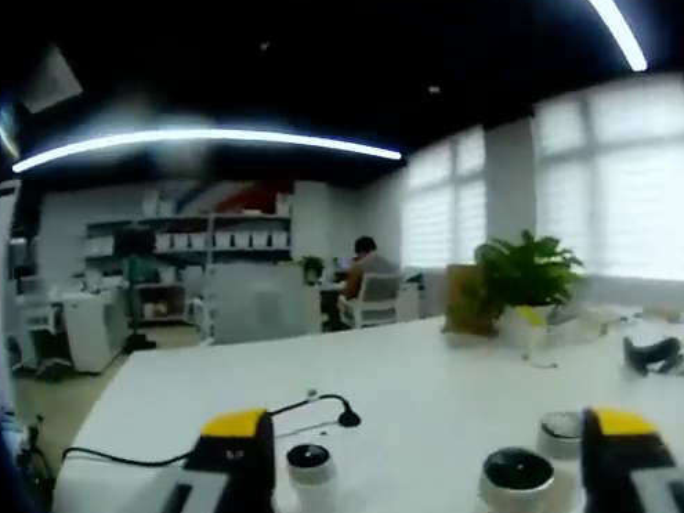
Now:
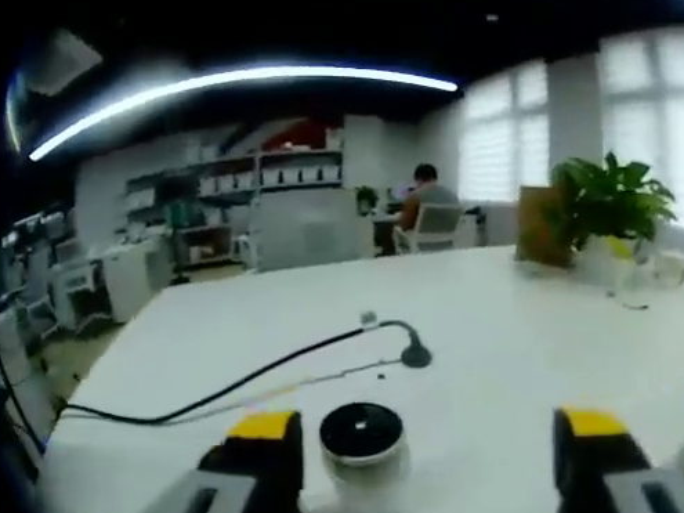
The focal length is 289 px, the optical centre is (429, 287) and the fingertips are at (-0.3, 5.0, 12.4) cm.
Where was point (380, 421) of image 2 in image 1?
[320, 452]
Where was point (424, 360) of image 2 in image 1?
[355, 422]
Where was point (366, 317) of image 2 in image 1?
[310, 392]
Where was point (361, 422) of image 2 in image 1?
[308, 452]
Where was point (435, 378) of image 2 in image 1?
[364, 434]
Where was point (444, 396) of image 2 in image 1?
[369, 446]
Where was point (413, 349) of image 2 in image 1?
[346, 414]
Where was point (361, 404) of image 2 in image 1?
[308, 445]
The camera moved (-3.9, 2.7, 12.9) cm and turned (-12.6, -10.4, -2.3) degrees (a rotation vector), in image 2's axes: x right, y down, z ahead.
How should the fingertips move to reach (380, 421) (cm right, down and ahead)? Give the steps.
Same point in image 1: (320, 452)
Lens distortion: too large to triangulate
Depth by eye ≈ 13.3 cm
Right of the camera ≈ -2.5 cm
Down from the camera ≈ 6.8 cm
From the fingertips = (right, down, depth) − fingertips = (-2.5, 6.8, 13.3) − (-0.3, 5.0, 12.4) = (-2.2, 1.8, 0.9) cm
Is that point where the fingertips would close? maybe
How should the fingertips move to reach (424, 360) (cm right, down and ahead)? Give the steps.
Same point in image 1: (355, 422)
Lens distortion: too large to triangulate
Depth by eye ≈ 34.2 cm
Right of the camera ≈ -0.5 cm
Down from the camera ≈ 8.9 cm
From the fingertips = (right, down, depth) − fingertips = (-0.5, 8.9, 34.2) − (-0.3, 5.0, 12.4) = (-0.2, 3.9, 21.8) cm
Is that point where the fingertips would close? no
